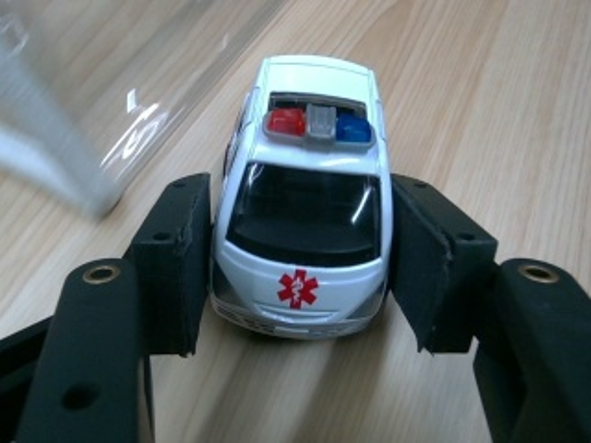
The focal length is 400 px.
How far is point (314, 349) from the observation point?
0.104 m

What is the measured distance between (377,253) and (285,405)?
1.73 inches

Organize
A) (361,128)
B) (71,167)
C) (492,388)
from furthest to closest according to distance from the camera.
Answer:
(71,167), (361,128), (492,388)

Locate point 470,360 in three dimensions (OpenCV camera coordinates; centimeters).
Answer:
(4.5, 3.6, 10.6)

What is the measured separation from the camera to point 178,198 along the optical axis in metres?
0.085

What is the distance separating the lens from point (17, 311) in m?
0.100

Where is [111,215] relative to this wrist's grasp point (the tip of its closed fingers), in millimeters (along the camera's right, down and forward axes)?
(-53, 3, 7)

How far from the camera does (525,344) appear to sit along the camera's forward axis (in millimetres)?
59

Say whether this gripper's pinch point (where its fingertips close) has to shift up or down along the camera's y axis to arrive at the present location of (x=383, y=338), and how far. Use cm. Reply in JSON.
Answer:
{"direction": "down", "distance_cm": 3.5}

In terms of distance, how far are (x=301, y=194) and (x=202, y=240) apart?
24mm

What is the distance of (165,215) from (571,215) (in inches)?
4.87

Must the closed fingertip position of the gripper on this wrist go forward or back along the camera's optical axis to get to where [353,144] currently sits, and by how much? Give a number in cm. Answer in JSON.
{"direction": "back", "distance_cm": 1.8}

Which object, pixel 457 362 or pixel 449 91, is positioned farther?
pixel 449 91

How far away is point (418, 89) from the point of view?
0.491 feet

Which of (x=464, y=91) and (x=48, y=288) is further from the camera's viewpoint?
(x=464, y=91)

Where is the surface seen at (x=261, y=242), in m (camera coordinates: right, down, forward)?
(-0.007, 0.004, 0.083)

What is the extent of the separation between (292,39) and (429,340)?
0.410ft

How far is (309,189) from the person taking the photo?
0.289 ft

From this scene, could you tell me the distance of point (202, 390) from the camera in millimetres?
97

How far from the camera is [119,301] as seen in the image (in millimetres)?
60

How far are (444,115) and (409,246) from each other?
0.078 metres

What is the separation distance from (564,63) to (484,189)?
7.6cm

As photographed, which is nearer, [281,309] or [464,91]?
[281,309]

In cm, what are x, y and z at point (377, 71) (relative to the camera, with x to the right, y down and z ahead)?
(3.1, -5.7, 15.2)

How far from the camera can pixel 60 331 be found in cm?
5.4

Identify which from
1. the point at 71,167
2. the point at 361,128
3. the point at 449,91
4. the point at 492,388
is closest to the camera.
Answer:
the point at 492,388

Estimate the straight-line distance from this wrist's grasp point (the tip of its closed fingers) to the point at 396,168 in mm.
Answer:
44
